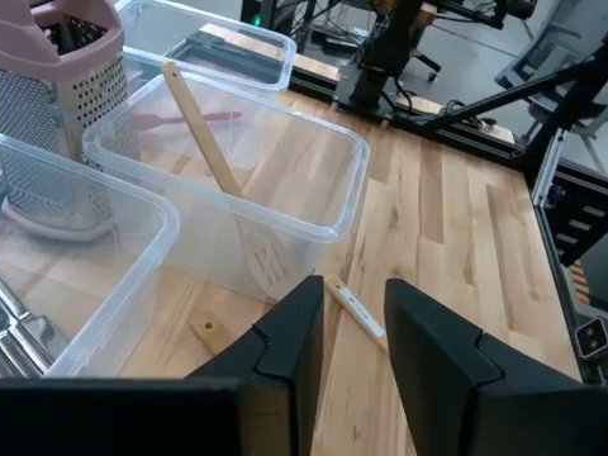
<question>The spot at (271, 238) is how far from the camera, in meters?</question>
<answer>The depth is 0.382 meters.</answer>
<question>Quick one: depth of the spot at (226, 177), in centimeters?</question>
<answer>Roughly 47.9 centimeters from the viewpoint.</answer>
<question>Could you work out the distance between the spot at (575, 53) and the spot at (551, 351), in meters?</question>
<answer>approx 2.233 meters</answer>
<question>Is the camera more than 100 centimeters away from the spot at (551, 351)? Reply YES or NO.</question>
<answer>NO</answer>
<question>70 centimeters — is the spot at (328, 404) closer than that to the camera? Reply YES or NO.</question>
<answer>YES</answer>
